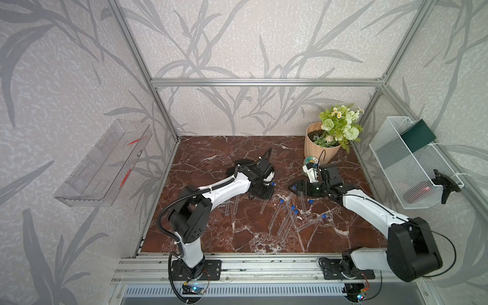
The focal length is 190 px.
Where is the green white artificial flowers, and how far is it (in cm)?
(337, 132), 88.2 cm
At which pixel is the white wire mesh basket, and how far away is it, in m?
(389, 145), 1.046 m
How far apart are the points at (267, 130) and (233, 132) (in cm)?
22.4
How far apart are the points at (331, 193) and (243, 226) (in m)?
0.438
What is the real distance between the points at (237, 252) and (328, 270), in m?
0.377
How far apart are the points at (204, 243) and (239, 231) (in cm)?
16.1
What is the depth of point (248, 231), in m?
0.851
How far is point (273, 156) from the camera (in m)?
1.128
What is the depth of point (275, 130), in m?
1.240
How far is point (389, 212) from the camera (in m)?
0.497
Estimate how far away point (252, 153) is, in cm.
115.1
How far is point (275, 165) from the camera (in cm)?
109.0
